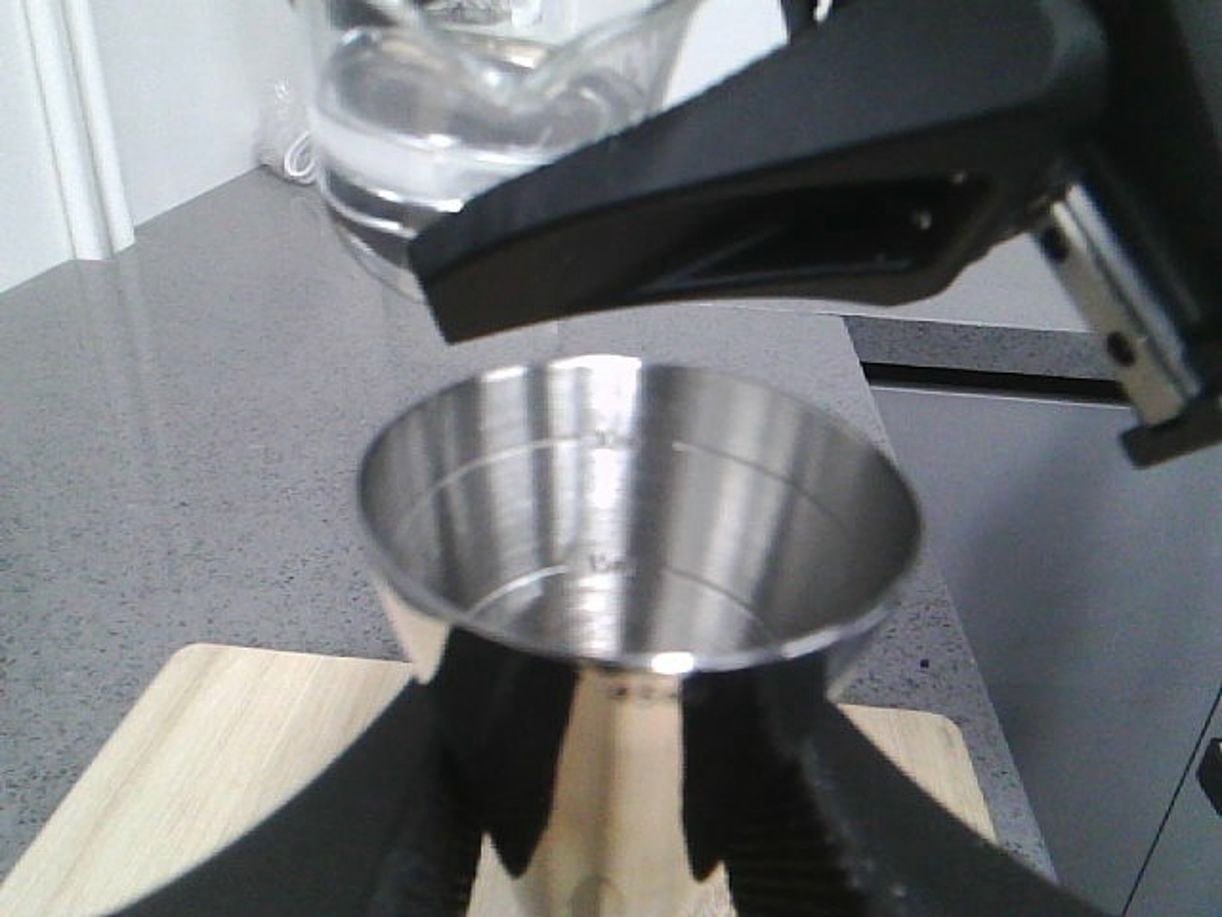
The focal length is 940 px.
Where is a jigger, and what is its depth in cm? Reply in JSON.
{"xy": [638, 558], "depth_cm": 13.1}
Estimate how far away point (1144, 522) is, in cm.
80.5
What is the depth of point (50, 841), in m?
0.26
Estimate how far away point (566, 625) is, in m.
0.13
